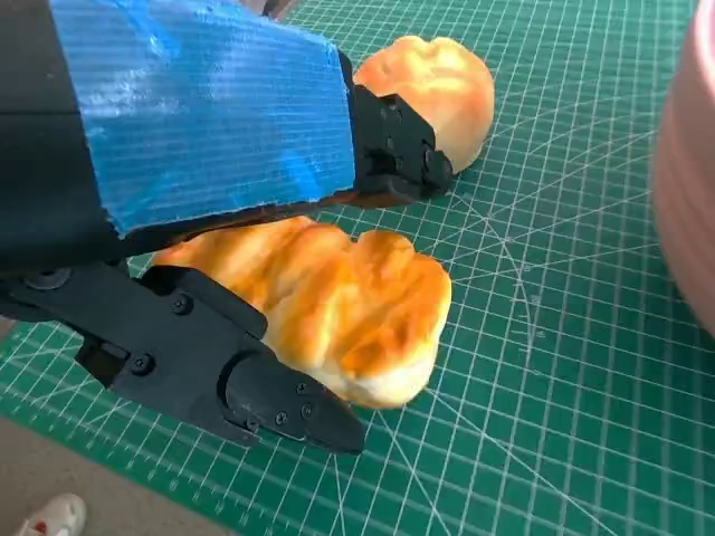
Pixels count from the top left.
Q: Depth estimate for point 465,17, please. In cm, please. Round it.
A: 30
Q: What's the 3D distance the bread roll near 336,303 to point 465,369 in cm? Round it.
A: 6
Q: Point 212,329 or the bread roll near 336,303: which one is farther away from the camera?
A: bread roll near 336,303
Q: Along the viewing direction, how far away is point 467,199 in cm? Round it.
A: 21
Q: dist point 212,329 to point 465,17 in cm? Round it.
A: 30
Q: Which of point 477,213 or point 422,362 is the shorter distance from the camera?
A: point 422,362
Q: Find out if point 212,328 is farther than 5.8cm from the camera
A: Yes.
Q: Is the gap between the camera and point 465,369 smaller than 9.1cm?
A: No.
